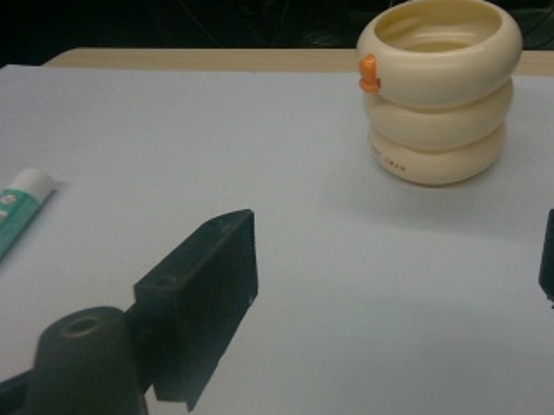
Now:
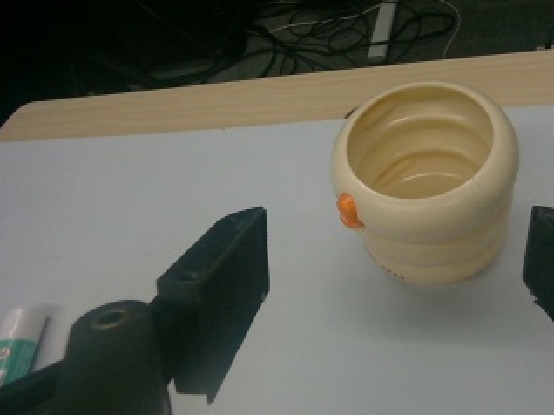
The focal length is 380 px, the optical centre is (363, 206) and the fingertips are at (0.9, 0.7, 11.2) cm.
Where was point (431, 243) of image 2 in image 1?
[437, 109]
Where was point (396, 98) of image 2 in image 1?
[420, 14]
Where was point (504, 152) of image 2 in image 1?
[511, 34]
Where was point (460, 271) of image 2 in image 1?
[460, 165]
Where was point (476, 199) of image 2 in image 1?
[481, 60]
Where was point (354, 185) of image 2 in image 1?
[377, 46]
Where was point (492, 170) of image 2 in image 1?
[498, 41]
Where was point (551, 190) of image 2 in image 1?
[546, 132]
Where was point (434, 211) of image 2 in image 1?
[444, 64]
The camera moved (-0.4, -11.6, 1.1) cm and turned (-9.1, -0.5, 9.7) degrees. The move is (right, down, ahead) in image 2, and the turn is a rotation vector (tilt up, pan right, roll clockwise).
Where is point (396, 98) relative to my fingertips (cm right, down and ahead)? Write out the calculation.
Match in image 1: (420, 14)
Lens distortion: small
With the camera's turn undone = (420, 14) rotated by (9.1, 0.5, -9.7) degrees = (387, -77)
Parallax in y = -77 - 98 = -175 px
Pixels from centre = -77 - 206 = -283 px
Depth = (focal length * move down - pixels from centre * move ahead) / parallax = (380 * (-11.6) - (-283) * 1.1) / (-175) = (-4408 - (-311.3)) / (-175) = -4096.7 / (-175) = 23.4 cm
Right of the camera = (x - centre x) * depth / focal length = (396 - 363) * 23.4 / 380 = 2.0 cm
Down from the camera = (y - centre y) * depth / focal length = (98 - 206) * 23.4 / 380 = -6.7 cm
Offset = (right, down, depth) - fingertips = (2.0, -6.7, 23.4) - (0.9, 0.7, 11.2) = (1.1, -7.4, 12.2) cm
Between the fingers? no
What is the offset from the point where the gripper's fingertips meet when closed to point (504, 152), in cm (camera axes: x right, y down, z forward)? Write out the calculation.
Match in image 1: (511, 34)
Lens distortion: small
With the camera's turn undone = (511, 34) rotated by (9.1, 0.5, -9.7) degrees = (490, -72)
Parallax in y = -72 - 152 = -224 px
Pixels from centre = -72 - 206 = -278 px
Depth = (focal length * move down - pixels from centre * move ahead) / parallax = (380 * (-11.6) - (-278) * 1.1) / (-224) = (-4408 - (-305.8)) / (-224) = -4102.2 / (-224) = 18.3 cm
Right of the camera = (x - centre x) * depth / focal length = (504 - 363) * 18.3 / 380 = 6.8 cm
Down from the camera = (y - centre y) * depth / focal length = (152 - 206) * 18.3 / 380 = -2.6 cm
Offset = (right, down, depth) - fingertips = (6.8, -2.6, 18.3) - (0.9, 0.7, 11.2) = (5.9, -3.3, 7.1) cm
Between the fingers? no
